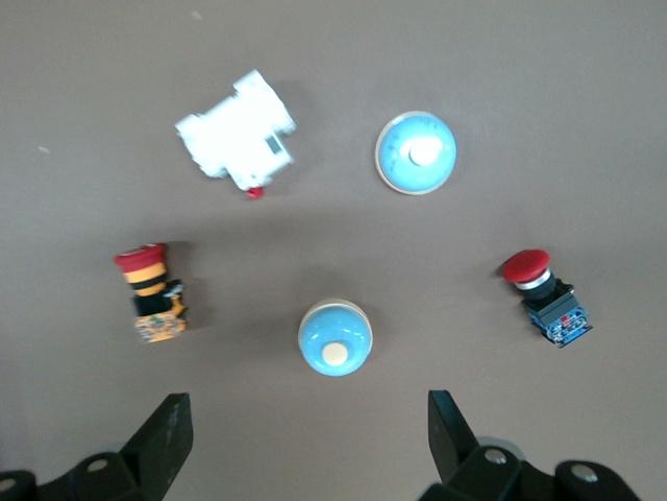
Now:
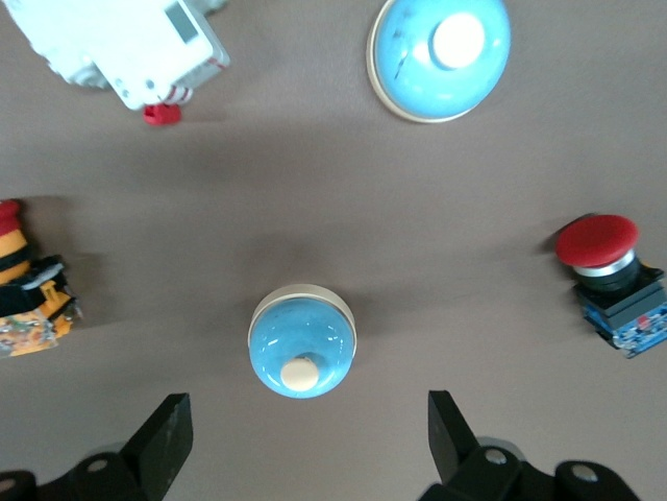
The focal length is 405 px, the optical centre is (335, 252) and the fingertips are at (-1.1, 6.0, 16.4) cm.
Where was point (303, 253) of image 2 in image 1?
[336, 278]
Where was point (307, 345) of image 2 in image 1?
[340, 335]
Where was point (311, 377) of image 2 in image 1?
[342, 355]
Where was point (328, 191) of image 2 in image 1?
[353, 237]
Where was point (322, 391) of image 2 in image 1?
[349, 370]
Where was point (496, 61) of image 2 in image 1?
[449, 157]
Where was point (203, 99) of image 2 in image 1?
[277, 182]
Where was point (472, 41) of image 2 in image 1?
[433, 150]
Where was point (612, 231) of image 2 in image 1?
[535, 258]
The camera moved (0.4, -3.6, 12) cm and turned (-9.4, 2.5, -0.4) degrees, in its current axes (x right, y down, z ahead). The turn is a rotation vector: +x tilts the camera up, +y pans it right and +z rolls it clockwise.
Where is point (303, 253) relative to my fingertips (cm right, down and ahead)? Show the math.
Same point in image 1: (336, 278)
Lens distortion: small
With the camera's turn undone = (336, 278) rotated by (9.4, -2.5, 0.4) degrees = (318, 211)
Disparity in y = 211 − 253 = -42 px
Pixels from centre = 211 − 252 = -41 px
Depth = (focal length × move down − pixels from centre × move ahead) / disparity = (405 × (-3.6) − (-41) × 12) / (-42) = (-1458 − (-492)) / (-42) = -966 / (-42) = 23.0 cm
Right of the camera = (x − centre x) × depth / focal length = (303 − 335) × 23.0 / 405 = -1.8 cm
Down from the camera = (y − centre y) × depth / focal length = (253 − 252) × 23.0 / 405 = 0.1 cm
From the fingertips = (right, down, depth) − fingertips = (-1.8, 0.1, 23.0) − (-1.1, 6.0, 16.4) = (-0.7, -5.9, 6.6) cm
Would the fingertips close on that exact spot? no
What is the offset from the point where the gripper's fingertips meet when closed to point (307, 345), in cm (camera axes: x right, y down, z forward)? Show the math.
Same point in image 1: (340, 335)
Lens distortion: small
With the camera's turn undone = (340, 335) rotated by (9.4, -2.5, 0.4) degrees = (322, 267)
Disparity in y = 267 − 345 = -78 px
Pixels from centre = 267 − 252 = 15 px
Depth = (focal length × move down − pixels from centre × move ahead) / disparity = (405 × (-3.6) − 15 × 12) / (-78) = (-1458 − 180) / (-78) = -1638 / (-78) = 21.0 cm
Right of the camera = (x − centre x) × depth / focal length = (307 − 335) × 21.0 / 405 = -1.5 cm
Down from the camera = (y − centre y) × depth / focal length = (345 − 252) × 21.0 / 405 = 4.8 cm
From the fingertips = (right, down, depth) − fingertips = (-1.5, 4.8, 21.0) − (-1.1, 6.0, 16.4) = (-0.4, -1.2, 4.6) cm
Would the fingertips close on that exact spot? no
